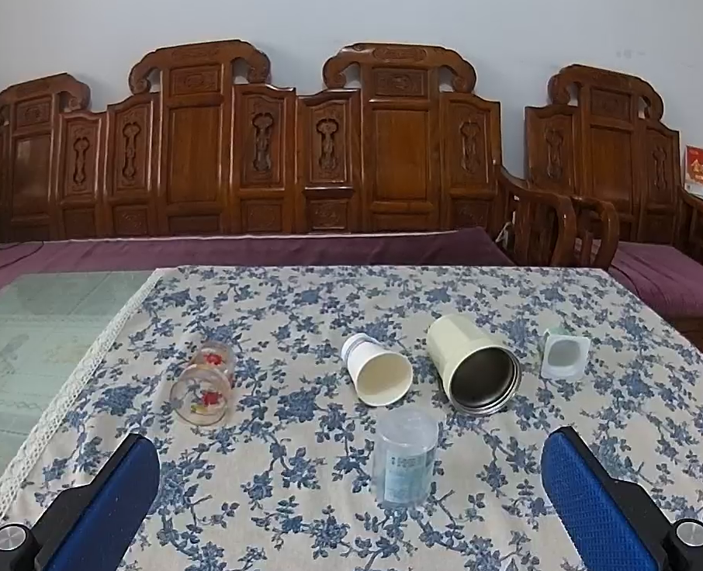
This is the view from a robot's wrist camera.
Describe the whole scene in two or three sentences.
Several cups and cup-like containers sit on a table with a patterned cloth, some lying on their sides. Behind the table is carved wooden seating with purple cushions against a pale wall. Two blue gripper fingers reach in from the lower corners.
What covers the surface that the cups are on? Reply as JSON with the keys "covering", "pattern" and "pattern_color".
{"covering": "tablecloth", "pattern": "floral", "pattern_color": "blue"}
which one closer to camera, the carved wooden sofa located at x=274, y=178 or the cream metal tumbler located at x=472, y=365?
the cream metal tumbler
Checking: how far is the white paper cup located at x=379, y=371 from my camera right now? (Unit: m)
about 0.54 meters
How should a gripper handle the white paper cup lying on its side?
Grip it gently around its side, using light force so that the thin wall doesn't crush.
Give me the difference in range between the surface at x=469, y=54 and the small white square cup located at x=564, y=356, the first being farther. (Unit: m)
about 0.92 meters
